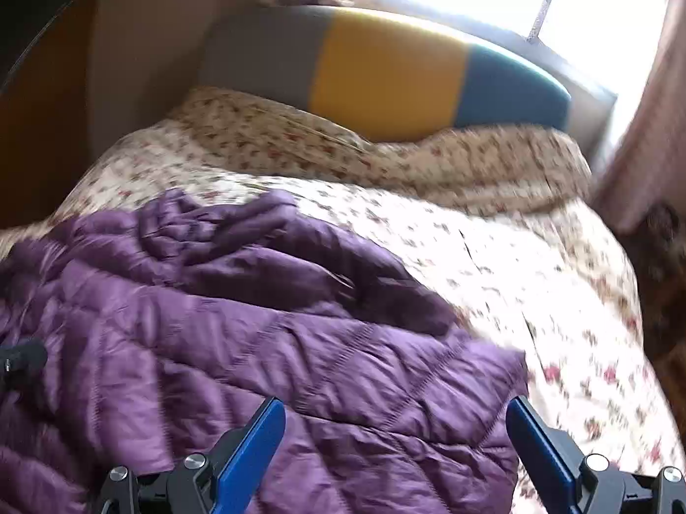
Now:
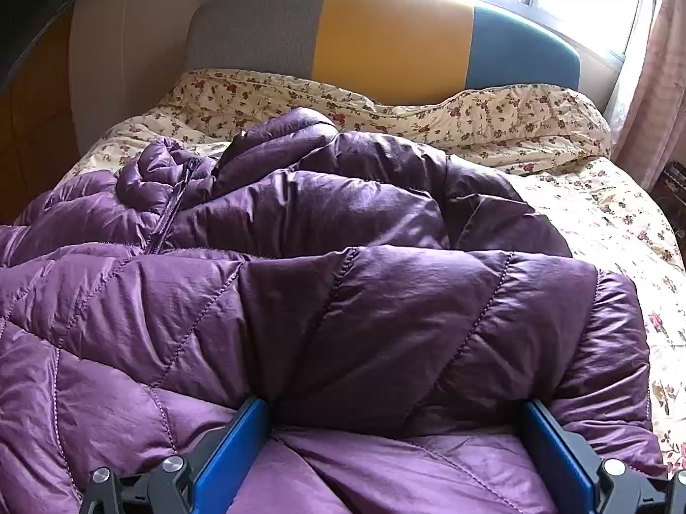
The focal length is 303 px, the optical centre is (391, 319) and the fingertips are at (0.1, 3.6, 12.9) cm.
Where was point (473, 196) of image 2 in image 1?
[376, 282]
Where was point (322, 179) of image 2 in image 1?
[277, 258]
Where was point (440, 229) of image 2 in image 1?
[351, 302]
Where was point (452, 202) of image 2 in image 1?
[361, 282]
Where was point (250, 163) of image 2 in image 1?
[233, 236]
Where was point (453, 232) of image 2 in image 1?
[361, 304]
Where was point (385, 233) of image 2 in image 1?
[313, 304]
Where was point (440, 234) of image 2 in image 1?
[351, 305]
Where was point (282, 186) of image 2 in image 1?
[250, 260]
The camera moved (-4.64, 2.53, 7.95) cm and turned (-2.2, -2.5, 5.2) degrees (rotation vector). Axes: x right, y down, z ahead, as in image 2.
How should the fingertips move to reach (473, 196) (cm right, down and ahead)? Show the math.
Match in image 1: (376, 282)
Lens distortion: too large to triangulate
Depth by eye: about 14.2 cm
Right of the camera: about 4.2 cm
Down from the camera: about -6.3 cm
Offset = (right, down, depth) - fingertips = (4.2, -6.3, 14.2) - (0.1, 3.6, 12.9) = (4.1, -9.9, 1.3) cm
Between the fingers? no
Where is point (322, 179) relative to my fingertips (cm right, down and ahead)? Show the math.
Match in image 1: (277, 258)
Lens distortion: too large to triangulate
Depth by eye: about 14.0 cm
Right of the camera: about -3.6 cm
Down from the camera: about -7.2 cm
Offset = (right, down, depth) - fingertips = (-3.6, -7.2, 14.0) - (0.1, 3.6, 12.9) = (-3.7, -10.8, 1.1) cm
Between the fingers? no
